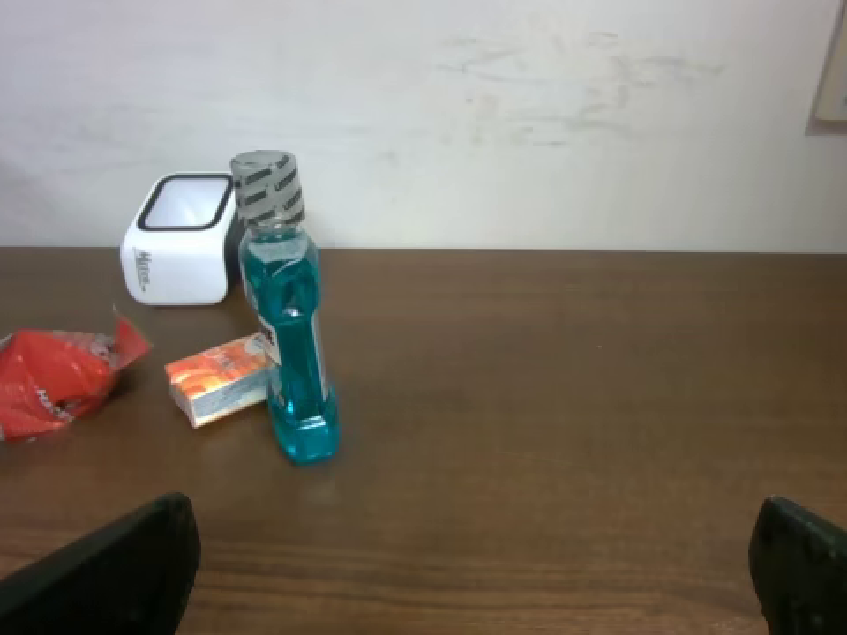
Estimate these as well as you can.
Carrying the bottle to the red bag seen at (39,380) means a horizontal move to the left in the frame.
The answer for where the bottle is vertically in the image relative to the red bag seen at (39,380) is up.
